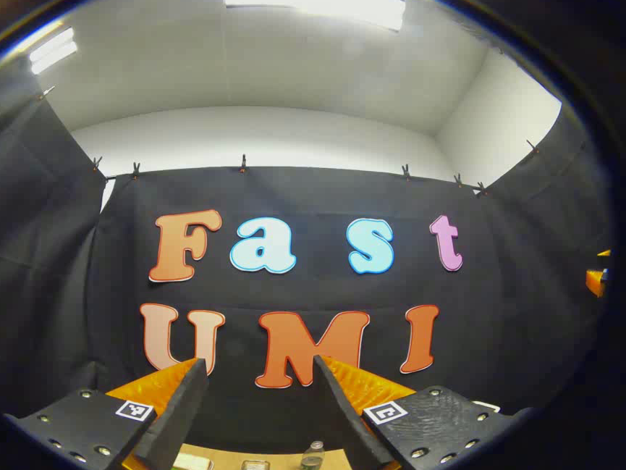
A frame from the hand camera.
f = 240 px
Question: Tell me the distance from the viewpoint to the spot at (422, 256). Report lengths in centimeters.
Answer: 75 cm.

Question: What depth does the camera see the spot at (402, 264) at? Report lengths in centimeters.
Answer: 72 cm.

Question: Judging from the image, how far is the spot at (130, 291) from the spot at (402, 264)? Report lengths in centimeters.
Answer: 87 cm.

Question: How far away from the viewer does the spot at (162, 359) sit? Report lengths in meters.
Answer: 0.48 m.

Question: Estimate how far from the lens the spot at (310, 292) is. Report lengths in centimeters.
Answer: 63 cm.

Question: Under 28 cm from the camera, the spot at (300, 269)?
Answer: No.

